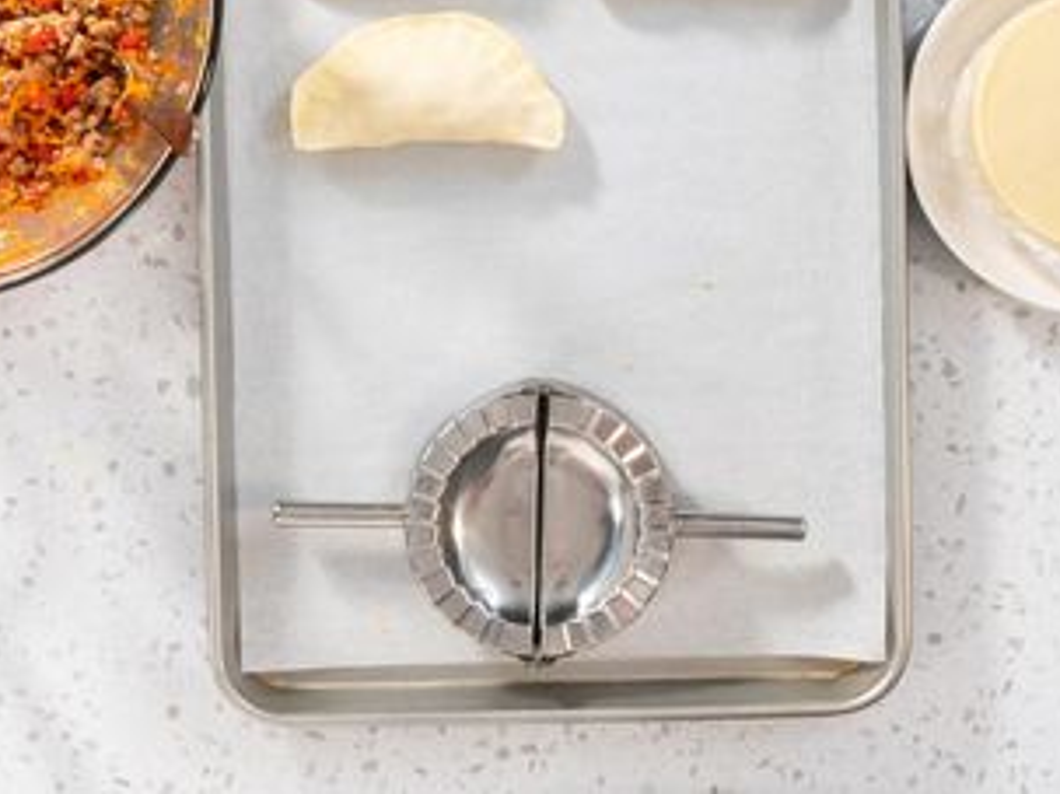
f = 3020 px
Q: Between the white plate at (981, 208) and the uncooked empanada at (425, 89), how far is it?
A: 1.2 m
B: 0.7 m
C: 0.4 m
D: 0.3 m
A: D
